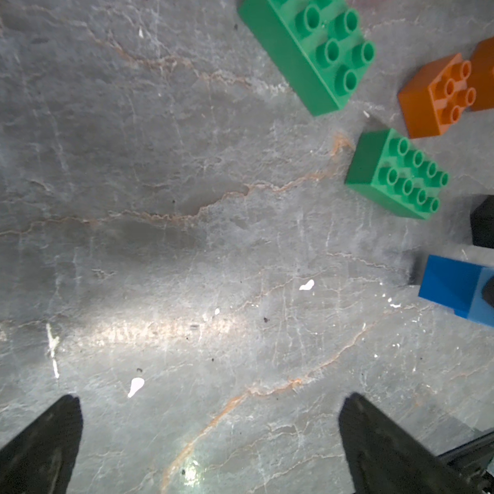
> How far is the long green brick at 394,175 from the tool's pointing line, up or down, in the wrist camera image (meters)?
Looks like 0.052 metres up.
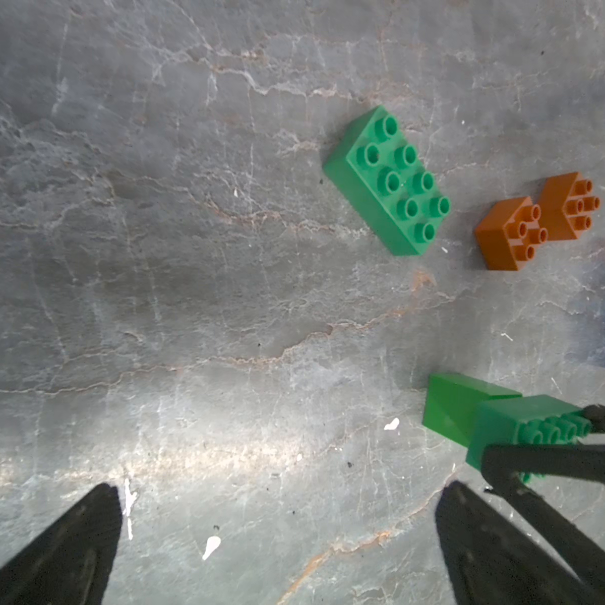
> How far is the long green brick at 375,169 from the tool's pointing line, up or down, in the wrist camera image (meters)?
Looks like 0.070 metres up.
